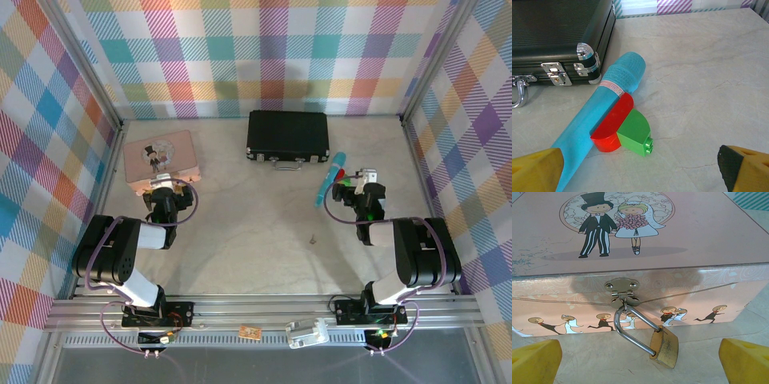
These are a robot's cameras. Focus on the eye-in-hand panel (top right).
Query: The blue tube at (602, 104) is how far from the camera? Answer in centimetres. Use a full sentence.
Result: The depth at the blue tube at (602, 104) is 17 cm.
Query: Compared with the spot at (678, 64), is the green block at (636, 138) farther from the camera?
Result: No
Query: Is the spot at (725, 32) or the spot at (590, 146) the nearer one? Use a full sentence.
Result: Checking the spot at (725, 32) against the spot at (590, 146), the one with less depth is the spot at (590, 146).
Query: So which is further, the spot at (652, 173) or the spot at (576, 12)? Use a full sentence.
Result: When the spot at (652, 173) and the spot at (576, 12) are compared by camera distance, the farther is the spot at (576, 12).
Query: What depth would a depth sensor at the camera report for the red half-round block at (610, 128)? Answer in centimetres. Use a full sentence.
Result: From the look of it, the red half-round block at (610, 128) is 15 cm from the camera.
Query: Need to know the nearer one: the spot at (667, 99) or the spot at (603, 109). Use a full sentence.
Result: The nearer to the camera, of the spot at (667, 99) and the spot at (603, 109), is the spot at (603, 109).
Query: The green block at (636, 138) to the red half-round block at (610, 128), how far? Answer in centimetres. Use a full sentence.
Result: The distance of the green block at (636, 138) from the red half-round block at (610, 128) is about 3 cm.
